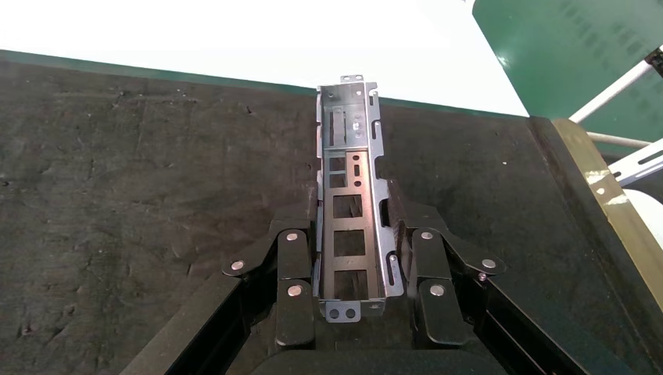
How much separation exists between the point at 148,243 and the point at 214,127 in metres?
0.082

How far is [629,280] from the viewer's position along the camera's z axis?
25.0 centimetres

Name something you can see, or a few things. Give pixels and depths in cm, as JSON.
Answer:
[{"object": "black container", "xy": [141, 195], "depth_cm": 17.7}]

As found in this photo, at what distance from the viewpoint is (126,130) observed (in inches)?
7.60

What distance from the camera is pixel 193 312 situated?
3.45 inches

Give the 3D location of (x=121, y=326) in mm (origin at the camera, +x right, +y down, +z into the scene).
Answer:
(-91, 58, 145)

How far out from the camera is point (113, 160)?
182mm

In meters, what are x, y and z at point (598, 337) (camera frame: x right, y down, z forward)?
(0.173, 0.095, 0.219)

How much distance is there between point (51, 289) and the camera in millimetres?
145

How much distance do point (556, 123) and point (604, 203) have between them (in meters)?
0.085

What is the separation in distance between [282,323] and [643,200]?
1.465 ft

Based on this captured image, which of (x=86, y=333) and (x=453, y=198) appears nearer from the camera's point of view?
(x=86, y=333)

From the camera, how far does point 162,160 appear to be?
19.0cm

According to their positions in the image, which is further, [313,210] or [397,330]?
[397,330]

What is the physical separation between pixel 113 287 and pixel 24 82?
0.439 feet

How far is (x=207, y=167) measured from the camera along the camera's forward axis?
0.645 feet

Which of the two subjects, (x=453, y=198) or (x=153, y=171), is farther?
(x=453, y=198)

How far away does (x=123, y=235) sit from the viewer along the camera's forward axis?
0.539ft
